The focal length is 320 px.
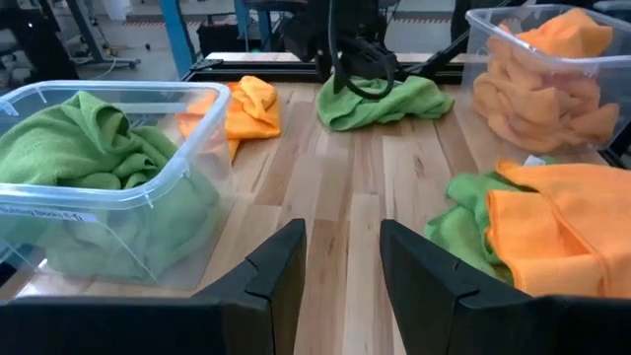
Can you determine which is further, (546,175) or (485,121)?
(485,121)

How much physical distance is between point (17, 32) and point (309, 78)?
125.82 inches

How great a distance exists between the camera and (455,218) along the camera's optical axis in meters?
0.376

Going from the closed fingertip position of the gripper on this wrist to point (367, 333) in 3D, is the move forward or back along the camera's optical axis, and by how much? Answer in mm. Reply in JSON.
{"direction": "forward", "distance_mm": 176}

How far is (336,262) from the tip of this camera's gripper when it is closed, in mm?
246

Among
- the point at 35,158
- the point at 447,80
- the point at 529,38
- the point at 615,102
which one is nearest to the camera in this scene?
the point at 35,158

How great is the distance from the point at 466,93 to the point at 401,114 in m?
0.175

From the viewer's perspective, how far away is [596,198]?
0.324 meters

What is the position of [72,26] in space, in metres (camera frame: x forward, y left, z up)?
(3.316, 2.577, 1.621)

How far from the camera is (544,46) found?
43.4 centimetres

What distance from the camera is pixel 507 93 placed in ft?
1.526

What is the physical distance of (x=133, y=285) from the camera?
1.087 ft

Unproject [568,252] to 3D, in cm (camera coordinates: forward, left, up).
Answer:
(29.1, -23.1, -6.7)

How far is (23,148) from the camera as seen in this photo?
303 millimetres

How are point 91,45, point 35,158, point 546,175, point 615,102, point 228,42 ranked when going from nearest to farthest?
1. point 35,158
2. point 546,175
3. point 615,102
4. point 228,42
5. point 91,45

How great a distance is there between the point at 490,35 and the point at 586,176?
260 millimetres

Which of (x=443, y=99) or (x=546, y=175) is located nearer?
(x=546, y=175)

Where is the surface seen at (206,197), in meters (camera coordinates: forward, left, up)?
(0.337, 0.118, -0.018)

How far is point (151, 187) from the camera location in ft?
0.728

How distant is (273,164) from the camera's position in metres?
0.483

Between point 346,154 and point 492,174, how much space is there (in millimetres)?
203

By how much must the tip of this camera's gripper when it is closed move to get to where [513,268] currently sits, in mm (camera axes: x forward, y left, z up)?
(161, -157, -56)

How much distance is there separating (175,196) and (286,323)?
23.5 cm

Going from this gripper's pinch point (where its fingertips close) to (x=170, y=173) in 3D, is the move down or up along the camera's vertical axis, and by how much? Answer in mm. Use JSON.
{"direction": "up", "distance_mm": 24}

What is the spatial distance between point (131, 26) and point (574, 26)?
4.594 m

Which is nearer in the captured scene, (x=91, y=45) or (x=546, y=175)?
(x=546, y=175)

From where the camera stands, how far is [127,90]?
1.177 ft
